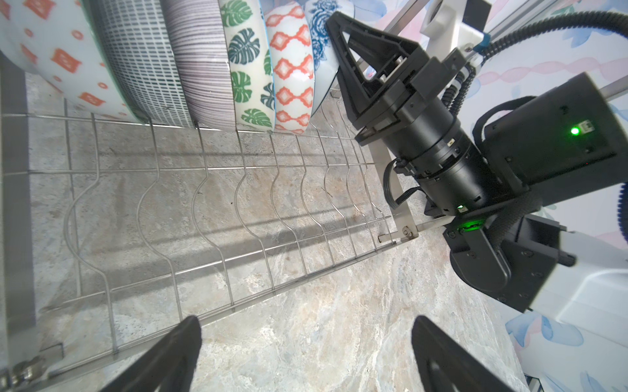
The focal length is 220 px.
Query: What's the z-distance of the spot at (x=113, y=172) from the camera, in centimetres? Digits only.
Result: 20.1
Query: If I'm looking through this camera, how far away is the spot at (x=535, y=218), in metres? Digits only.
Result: 0.199
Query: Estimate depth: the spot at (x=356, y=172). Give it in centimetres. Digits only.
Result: 38.6
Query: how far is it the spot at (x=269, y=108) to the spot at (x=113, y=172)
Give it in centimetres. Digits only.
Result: 15.4
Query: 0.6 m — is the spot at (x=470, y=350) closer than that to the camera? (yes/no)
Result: yes
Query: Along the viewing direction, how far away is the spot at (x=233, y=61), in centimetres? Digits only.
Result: 16.9
